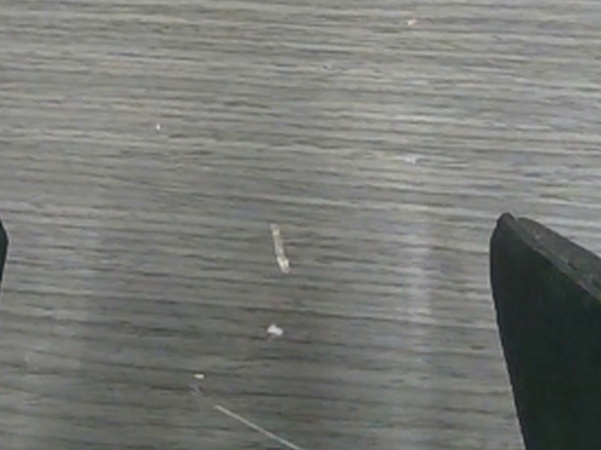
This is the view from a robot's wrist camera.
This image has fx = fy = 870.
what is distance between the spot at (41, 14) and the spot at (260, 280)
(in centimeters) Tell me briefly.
About 8.6 centimeters.

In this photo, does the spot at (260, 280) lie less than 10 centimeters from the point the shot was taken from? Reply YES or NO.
NO.

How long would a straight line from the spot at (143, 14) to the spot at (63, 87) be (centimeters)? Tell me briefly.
approx 2.6 centimeters

